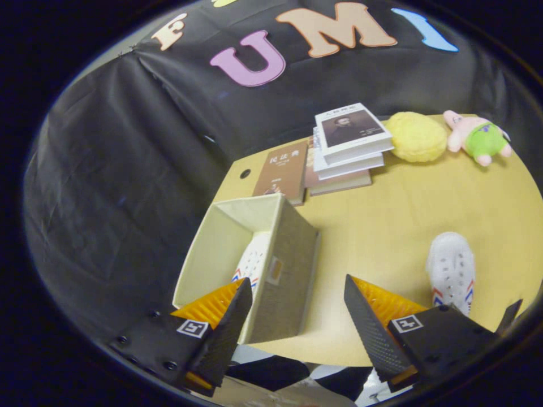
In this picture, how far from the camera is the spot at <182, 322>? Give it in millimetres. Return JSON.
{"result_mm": 67}
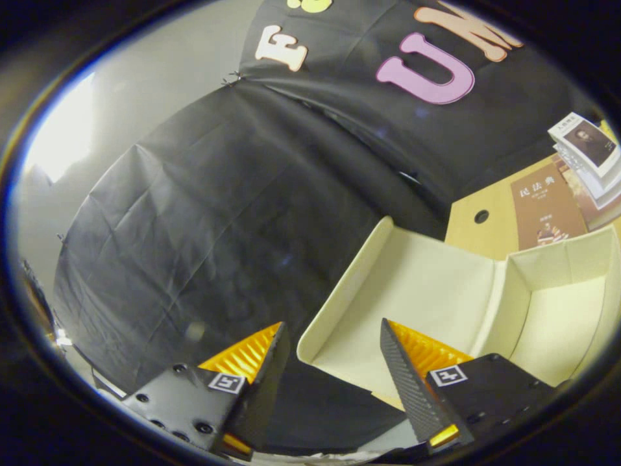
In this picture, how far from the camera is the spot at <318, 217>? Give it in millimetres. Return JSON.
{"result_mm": 770}
